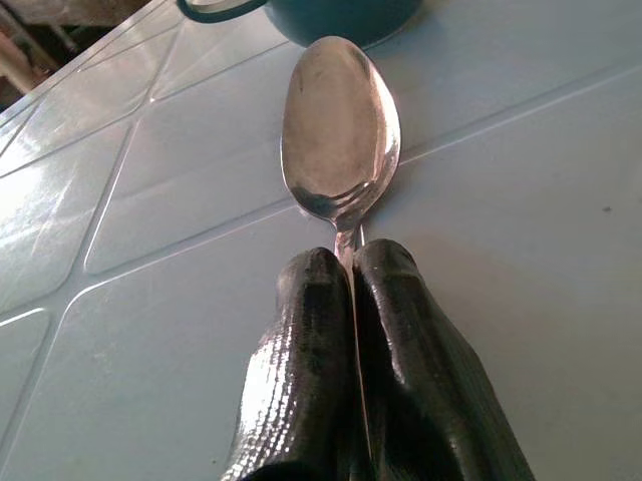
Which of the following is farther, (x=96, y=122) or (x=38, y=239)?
(x=96, y=122)

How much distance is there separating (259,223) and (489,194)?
7.4 centimetres

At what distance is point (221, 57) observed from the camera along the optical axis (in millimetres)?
263

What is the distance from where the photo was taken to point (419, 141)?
0.435 feet

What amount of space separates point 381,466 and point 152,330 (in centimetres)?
8.9

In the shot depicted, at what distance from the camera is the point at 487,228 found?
10.7 centimetres

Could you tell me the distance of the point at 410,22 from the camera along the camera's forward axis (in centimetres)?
18.6

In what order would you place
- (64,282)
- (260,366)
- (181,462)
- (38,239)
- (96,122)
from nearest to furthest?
(260,366)
(181,462)
(64,282)
(38,239)
(96,122)

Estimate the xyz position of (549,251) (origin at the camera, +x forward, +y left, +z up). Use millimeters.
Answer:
(99, -57, -4)

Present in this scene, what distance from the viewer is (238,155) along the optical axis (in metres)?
0.172

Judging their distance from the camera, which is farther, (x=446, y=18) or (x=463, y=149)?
(x=446, y=18)

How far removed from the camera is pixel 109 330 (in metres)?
0.136

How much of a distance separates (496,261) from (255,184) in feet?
0.298

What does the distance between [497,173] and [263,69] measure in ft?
0.498

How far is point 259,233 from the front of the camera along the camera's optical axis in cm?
13.7

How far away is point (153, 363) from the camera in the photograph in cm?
12.0

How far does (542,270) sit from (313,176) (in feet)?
0.224

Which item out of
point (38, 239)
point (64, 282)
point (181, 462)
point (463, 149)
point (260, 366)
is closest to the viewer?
point (260, 366)

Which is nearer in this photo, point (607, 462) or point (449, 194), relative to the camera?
point (607, 462)

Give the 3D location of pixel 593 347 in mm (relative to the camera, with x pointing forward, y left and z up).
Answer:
(84, -58, -23)

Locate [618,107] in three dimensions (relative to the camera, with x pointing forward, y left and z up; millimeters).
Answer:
(114, -86, 37)

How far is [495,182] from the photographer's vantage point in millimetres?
114

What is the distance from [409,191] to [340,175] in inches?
0.85
